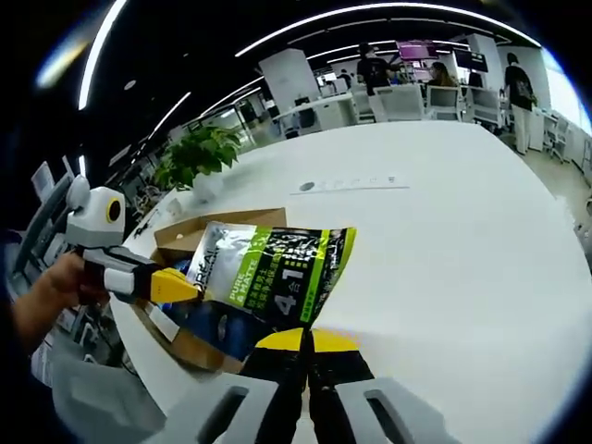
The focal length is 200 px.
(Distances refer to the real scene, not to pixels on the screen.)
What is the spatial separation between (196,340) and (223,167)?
116.3 centimetres

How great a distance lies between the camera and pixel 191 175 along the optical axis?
54.8cm

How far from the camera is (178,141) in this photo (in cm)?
51.6

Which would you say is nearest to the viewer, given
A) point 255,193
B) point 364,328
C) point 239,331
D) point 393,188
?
point 239,331

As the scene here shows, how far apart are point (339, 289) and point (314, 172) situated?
39.5 centimetres

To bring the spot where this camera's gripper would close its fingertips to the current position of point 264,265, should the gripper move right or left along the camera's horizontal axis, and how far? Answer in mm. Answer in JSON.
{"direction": "left", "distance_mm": 44}

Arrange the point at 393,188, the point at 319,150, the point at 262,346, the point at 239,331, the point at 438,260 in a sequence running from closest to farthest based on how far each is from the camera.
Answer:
the point at 262,346 < the point at 239,331 < the point at 438,260 < the point at 393,188 < the point at 319,150

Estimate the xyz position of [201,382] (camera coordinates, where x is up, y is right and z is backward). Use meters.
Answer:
(-0.214, -0.153, -0.200)

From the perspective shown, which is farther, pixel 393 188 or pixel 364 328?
pixel 393 188

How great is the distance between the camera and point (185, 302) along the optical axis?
156mm

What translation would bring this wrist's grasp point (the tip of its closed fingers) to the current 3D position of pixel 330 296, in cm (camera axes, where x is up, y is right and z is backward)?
(-2.3, 2.3, -12.3)

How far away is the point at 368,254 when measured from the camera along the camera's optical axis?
0.28 meters

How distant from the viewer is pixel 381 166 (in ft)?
1.49

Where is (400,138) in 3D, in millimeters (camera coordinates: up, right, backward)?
(348, 336, -561)

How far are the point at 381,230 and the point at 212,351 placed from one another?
30.9 cm

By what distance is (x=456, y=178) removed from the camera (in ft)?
1.05

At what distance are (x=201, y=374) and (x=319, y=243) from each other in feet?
0.88

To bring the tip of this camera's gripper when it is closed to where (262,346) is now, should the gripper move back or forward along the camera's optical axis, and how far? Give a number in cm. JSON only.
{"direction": "back", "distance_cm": 4.6}

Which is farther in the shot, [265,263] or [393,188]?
[393,188]

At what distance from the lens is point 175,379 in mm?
208

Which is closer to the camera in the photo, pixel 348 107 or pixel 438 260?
pixel 438 260

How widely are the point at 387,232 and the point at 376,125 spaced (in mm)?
713

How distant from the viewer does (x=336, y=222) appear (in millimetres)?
356

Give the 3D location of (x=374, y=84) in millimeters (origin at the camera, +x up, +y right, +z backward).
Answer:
(1965, 890, -1822)

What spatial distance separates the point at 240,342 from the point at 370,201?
1.098 ft

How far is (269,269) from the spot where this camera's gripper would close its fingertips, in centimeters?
5.5

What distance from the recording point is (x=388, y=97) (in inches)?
56.09
